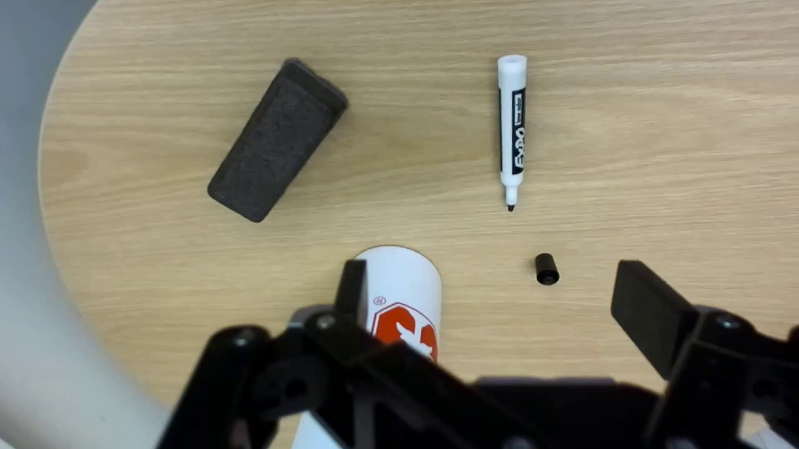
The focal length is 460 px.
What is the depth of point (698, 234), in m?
0.36
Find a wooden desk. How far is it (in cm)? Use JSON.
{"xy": [686, 156], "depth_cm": 32.9}
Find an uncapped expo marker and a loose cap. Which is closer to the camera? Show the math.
Uncapped expo marker: pixel (511, 128), depth: about 31.2 cm
Loose cap: pixel (547, 270), depth: about 37.3 cm
Compare the depths: 31.2 < 37.3
Closer: uncapped expo marker
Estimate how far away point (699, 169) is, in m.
0.33
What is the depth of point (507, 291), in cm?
42.0
